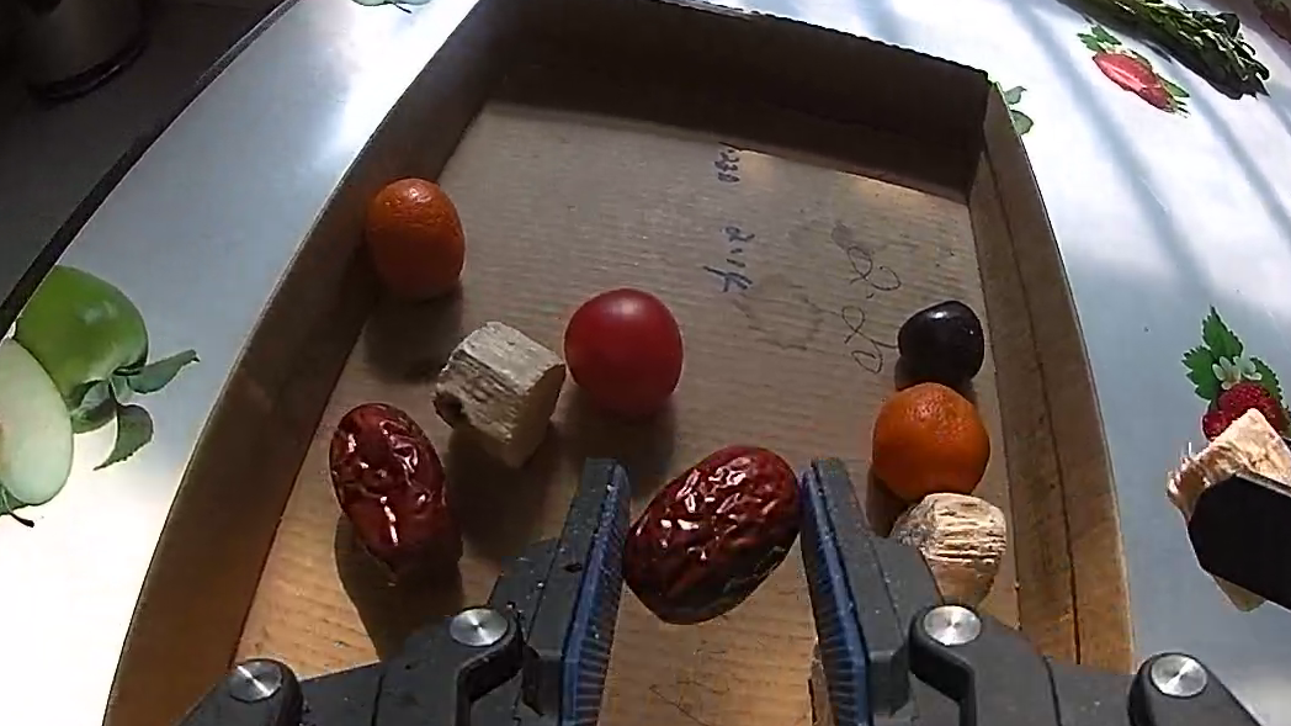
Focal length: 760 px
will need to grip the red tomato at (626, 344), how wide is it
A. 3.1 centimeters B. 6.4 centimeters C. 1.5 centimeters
A
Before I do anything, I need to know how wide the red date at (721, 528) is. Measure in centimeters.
2.1 centimeters.
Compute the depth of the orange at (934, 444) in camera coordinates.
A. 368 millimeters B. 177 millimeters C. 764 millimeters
B
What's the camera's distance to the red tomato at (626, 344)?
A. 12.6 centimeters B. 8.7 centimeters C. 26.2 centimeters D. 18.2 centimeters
D
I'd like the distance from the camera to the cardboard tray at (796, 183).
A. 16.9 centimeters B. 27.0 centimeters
B
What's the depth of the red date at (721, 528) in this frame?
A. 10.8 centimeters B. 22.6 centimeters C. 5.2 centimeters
A
